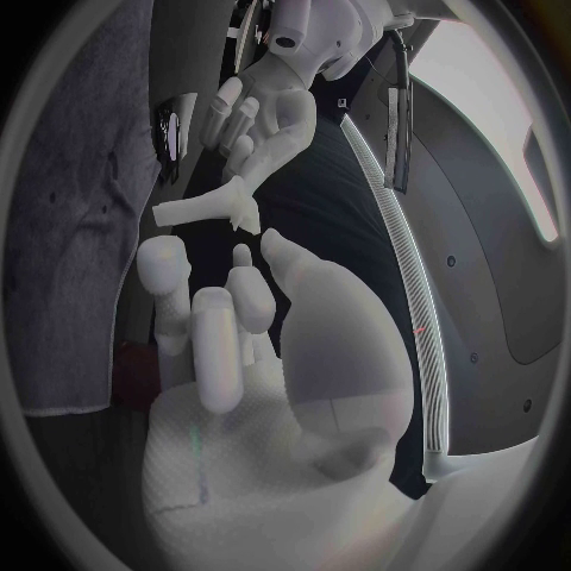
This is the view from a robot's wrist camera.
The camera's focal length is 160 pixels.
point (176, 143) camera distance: 23.8 cm
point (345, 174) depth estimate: 128.7 cm
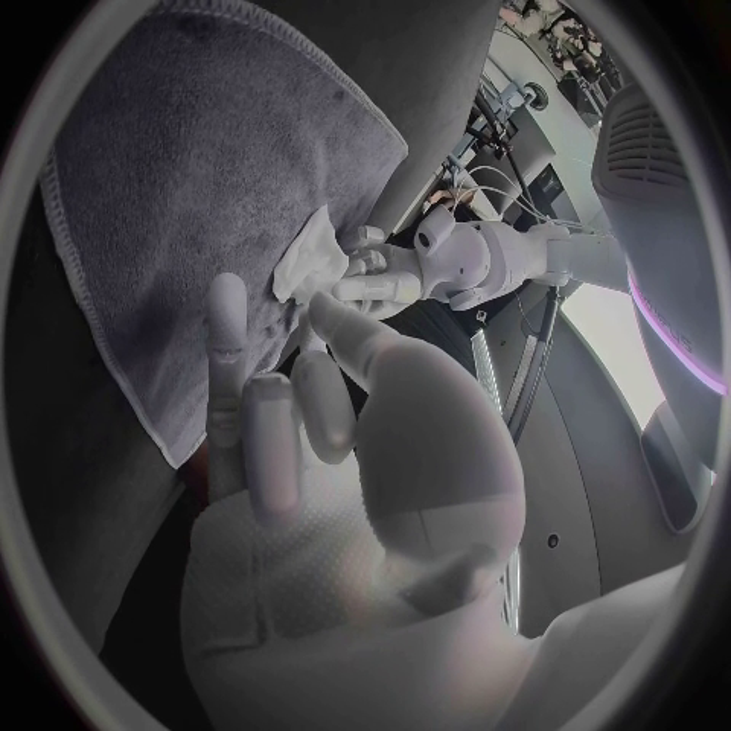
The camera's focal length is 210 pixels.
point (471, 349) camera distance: 213.2 cm
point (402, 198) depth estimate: 41.9 cm
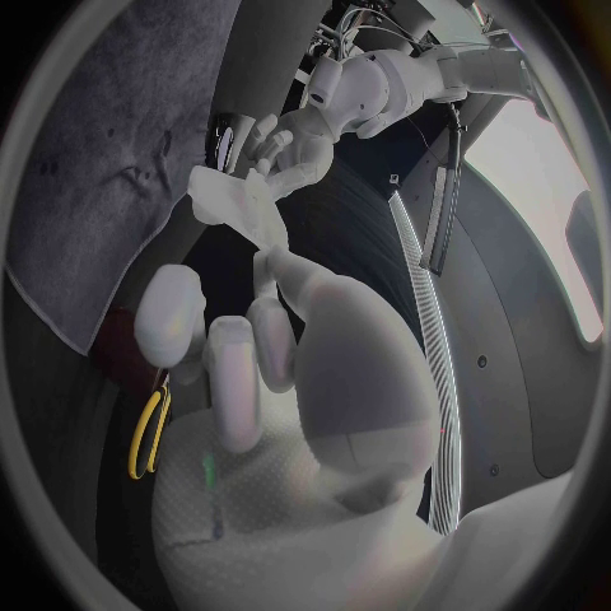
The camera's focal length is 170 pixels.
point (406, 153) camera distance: 157.6 cm
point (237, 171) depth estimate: 42.4 cm
